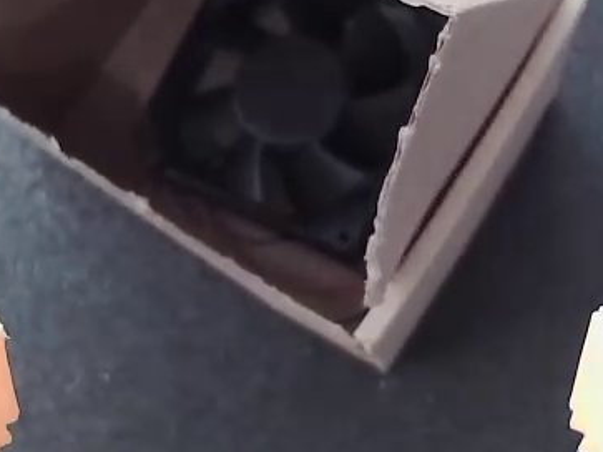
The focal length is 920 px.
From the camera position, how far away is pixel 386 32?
1.005 feet

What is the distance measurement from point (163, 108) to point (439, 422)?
15.0cm

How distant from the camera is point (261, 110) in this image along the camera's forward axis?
0.304 metres

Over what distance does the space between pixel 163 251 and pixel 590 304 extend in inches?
6.44

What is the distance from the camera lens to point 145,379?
0.341m

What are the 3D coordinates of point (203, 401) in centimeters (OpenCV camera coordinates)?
(-3.6, 6.6, 33.6)

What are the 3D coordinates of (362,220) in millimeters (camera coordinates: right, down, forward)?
(19, -2, 291)

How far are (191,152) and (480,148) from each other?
4.37 inches

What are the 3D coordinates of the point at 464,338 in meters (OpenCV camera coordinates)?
(0.059, 0.041, 0.328)

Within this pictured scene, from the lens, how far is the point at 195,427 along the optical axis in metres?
0.334

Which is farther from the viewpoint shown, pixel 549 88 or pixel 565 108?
pixel 565 108

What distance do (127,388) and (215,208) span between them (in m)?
0.083

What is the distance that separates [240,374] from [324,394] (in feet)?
0.106

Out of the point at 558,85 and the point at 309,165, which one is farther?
the point at 558,85

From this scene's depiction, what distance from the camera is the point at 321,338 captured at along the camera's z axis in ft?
1.100

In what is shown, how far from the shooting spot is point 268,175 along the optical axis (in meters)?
0.304

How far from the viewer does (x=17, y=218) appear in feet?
1.193

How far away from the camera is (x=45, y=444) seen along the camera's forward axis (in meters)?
0.341

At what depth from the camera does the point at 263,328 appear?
33.9 cm

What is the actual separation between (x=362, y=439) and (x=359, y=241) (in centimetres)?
8.1
